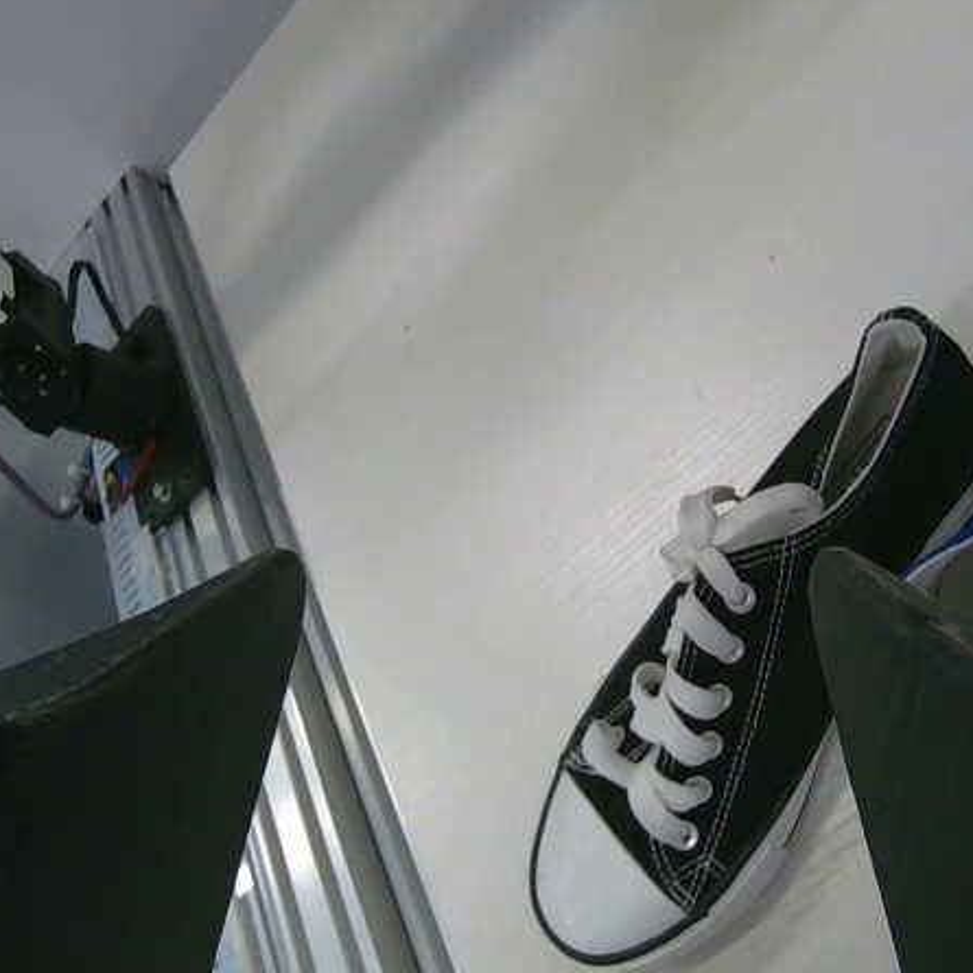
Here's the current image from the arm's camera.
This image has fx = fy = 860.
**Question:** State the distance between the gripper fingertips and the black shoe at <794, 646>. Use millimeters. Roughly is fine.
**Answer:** 148 mm

